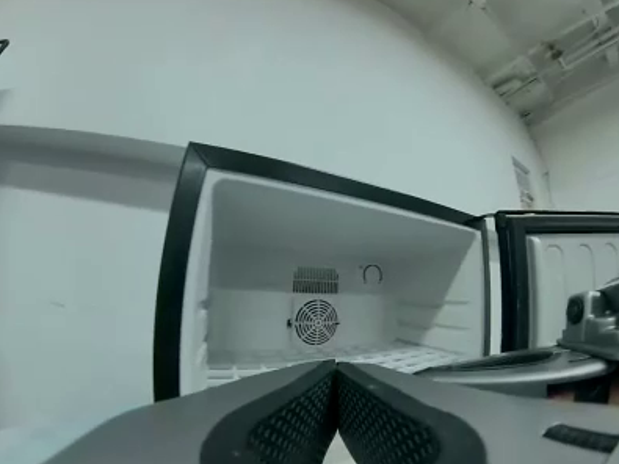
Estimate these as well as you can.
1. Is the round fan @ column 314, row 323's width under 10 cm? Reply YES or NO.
YES.
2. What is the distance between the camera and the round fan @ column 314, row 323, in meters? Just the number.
0.395
